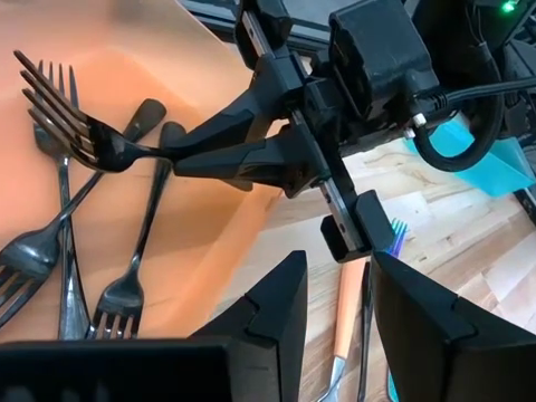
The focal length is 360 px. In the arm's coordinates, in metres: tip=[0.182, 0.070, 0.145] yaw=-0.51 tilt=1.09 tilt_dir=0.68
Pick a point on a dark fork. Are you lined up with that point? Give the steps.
Dark fork: pixel (120, 303)
Where the gripper would land if lowered straight down: (173, 363)
Offset right in the picture ≈ -0.038 m
Offset up in the picture ≈ 0.028 m
Picture right, in the arm's axes = (cos(yaw), sin(yaw)) = (cos(-0.51), sin(-0.51)) = (0.873, -0.488)
Picture up, in the arm's axes = (-sin(yaw), cos(yaw)) = (0.488, 0.873)
Move = offset right · picture right + offset up · picture up = -0.038 · (0.873, -0.488) + 0.028 · (0.488, 0.873) = (-0.020, 0.043) m
Goal = tip + move = (0.182, 0.070) + (-0.020, 0.043) = (0.162, 0.113) m
Length of the move = √((-0.020)² + 0.043²) = 0.047 m
Lined up (within 0.02 m)? 0.047 ≥ 0.02, so no
